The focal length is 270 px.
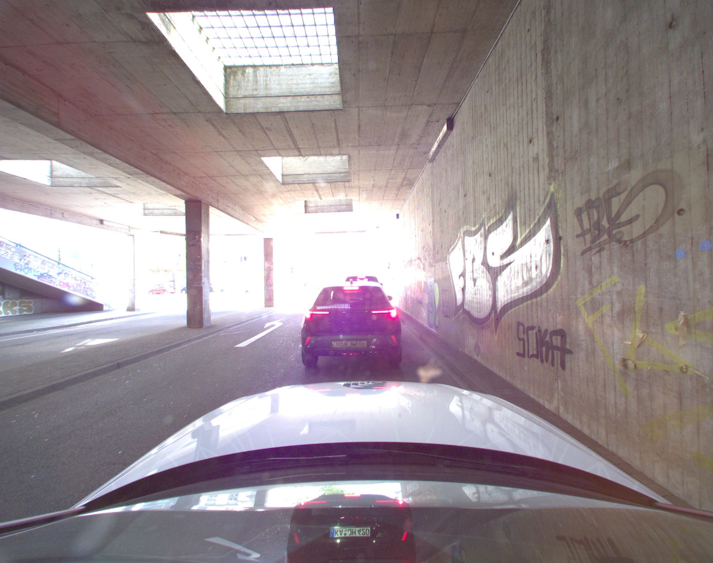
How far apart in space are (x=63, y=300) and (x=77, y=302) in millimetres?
587

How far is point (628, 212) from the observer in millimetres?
2045

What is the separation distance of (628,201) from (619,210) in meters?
0.08

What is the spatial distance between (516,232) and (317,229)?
46.7 ft

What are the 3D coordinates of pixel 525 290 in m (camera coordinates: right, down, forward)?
(2.04, 0.13, 3.32)

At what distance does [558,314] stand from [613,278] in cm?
70

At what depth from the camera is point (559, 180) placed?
2722mm

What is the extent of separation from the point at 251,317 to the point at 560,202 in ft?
35.2

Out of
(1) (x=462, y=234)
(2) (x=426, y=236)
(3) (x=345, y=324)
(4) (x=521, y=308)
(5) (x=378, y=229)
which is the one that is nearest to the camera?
(4) (x=521, y=308)

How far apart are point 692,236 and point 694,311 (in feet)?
1.50

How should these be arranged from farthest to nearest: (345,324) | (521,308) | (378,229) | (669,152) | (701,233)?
(378,229), (345,324), (521,308), (669,152), (701,233)

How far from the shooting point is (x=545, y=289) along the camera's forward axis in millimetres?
2949

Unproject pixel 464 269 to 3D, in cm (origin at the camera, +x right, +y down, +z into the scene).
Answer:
(201, -20, 521)

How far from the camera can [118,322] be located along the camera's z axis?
11563mm

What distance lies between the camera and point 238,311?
558 inches

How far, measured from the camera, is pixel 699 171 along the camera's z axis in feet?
5.28

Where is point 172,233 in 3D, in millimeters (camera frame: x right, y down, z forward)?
(-12103, -2906, 17057)

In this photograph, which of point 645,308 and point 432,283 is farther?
point 432,283

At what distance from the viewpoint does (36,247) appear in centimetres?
1388

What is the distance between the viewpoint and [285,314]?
1257 centimetres

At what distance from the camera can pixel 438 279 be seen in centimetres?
694

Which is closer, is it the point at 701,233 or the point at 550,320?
the point at 701,233
